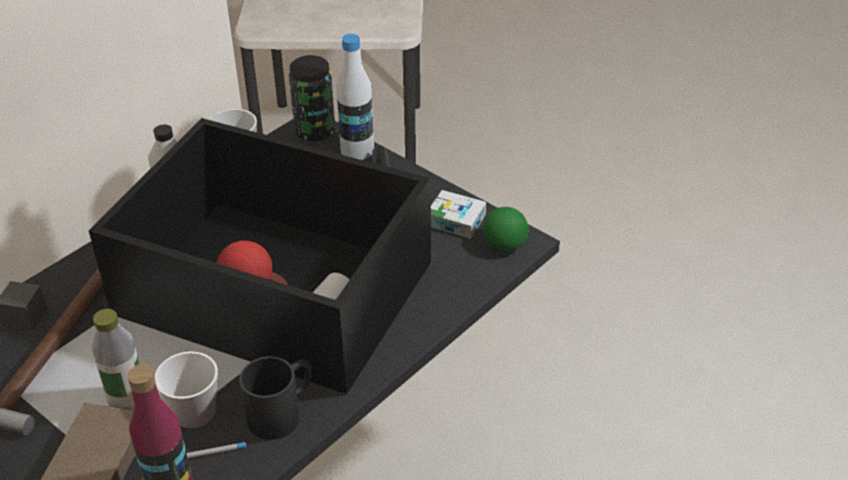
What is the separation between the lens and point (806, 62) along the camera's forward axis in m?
3.344

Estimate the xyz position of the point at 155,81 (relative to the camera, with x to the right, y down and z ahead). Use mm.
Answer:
(-502, -297, 2104)

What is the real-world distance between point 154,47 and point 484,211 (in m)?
0.699

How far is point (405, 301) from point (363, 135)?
1.238 feet

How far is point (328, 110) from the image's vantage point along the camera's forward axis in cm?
200.6

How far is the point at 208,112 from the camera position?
2.247 metres

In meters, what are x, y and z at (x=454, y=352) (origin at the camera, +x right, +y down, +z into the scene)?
(0.067, 0.248, 2.479)

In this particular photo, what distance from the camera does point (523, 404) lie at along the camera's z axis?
93.14 inches

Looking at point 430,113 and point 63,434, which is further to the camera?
point 430,113

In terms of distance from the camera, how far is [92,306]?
172.6 cm

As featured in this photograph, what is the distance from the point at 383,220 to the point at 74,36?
2.103 ft

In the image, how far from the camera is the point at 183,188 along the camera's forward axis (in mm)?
1781

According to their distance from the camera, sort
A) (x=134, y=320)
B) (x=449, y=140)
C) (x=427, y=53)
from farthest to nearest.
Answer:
1. (x=427, y=53)
2. (x=449, y=140)
3. (x=134, y=320)

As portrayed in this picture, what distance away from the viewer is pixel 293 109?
200.9 cm

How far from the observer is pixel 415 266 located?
1722 mm

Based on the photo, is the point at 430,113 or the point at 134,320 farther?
the point at 430,113

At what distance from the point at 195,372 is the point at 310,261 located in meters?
0.306

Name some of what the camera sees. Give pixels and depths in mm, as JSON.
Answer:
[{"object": "bottle", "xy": [354, 102], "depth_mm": 1916}, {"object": "mug", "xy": [276, 408], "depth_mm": 1490}]
